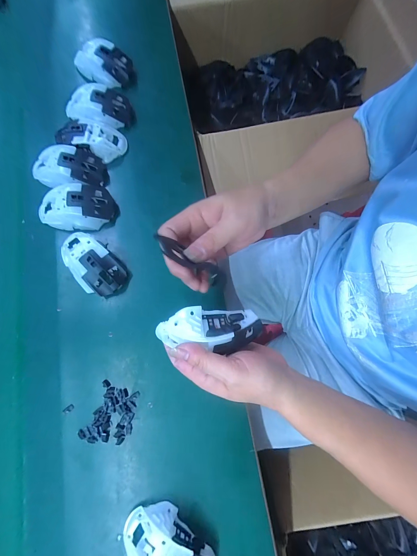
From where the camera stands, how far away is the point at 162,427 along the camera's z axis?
0.322 m

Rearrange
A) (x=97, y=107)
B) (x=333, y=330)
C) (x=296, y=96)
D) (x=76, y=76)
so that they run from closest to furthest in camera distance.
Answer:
(x=333, y=330), (x=97, y=107), (x=76, y=76), (x=296, y=96)

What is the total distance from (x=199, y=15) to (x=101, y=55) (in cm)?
35.0

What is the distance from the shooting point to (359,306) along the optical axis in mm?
336

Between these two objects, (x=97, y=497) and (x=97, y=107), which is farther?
(x=97, y=107)

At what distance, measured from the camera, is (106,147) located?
407 millimetres

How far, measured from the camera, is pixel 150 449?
0.316 metres

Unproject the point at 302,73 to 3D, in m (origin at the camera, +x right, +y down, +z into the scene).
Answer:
(0.250, -0.544, 0.627)

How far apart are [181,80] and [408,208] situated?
0.491 m

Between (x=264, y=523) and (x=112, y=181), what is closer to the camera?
(x=264, y=523)

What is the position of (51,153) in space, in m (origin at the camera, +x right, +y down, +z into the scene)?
(-0.260, -0.206, 0.390)

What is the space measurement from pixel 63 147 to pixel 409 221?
493 mm

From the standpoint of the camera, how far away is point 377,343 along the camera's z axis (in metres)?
0.328

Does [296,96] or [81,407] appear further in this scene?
[296,96]

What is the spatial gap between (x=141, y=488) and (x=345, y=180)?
48.2 cm

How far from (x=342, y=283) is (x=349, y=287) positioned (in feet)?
0.035

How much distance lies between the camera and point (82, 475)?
30.3 cm

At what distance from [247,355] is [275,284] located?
226 mm

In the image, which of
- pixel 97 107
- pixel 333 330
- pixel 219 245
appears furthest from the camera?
pixel 97 107

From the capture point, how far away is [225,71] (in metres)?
0.671

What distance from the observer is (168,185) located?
1.351 feet

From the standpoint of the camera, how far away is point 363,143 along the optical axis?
30.8 cm

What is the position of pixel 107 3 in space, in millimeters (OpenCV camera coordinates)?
(-235, -639, 550)
